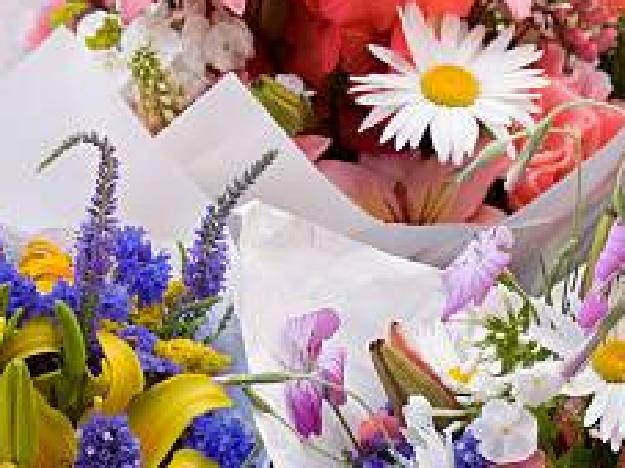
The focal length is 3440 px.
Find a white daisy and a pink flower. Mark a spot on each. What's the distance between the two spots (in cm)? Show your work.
White daisy: at (450, 86), depth ≈ 154.7 cm
Pink flower: at (414, 188), depth ≈ 156.7 cm
Difference in the image plane ≈ 4.9 cm
Depth difference = 156.7 - 154.7 = 2.0 cm
Total distance = √(difference in the image plane² + depth difference²) = √(4.9² + 2.0²) = 5.3 cm
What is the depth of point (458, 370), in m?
1.36
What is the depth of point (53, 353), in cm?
142.1
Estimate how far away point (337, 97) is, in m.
1.59
